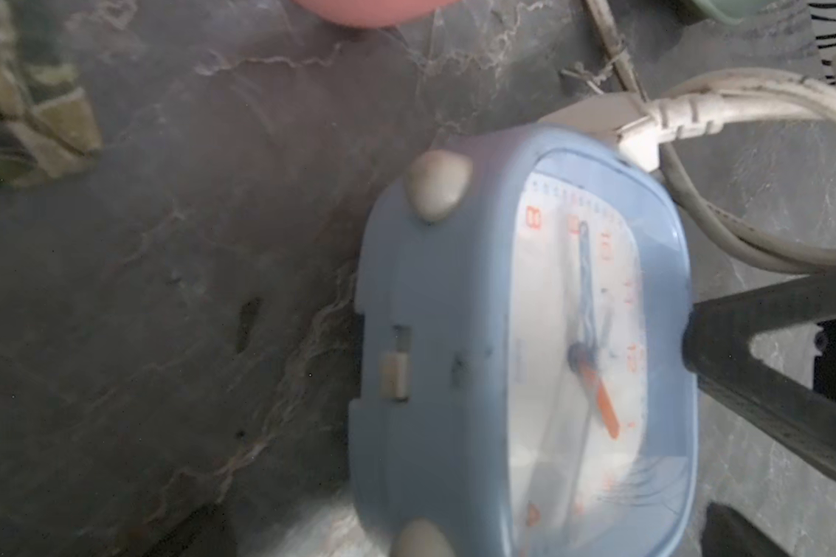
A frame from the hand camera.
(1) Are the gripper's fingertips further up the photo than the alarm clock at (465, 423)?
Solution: No.
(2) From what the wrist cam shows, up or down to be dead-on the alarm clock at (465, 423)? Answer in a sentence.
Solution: Move up in the image.
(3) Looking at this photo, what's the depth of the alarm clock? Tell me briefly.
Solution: 8.0 centimeters.
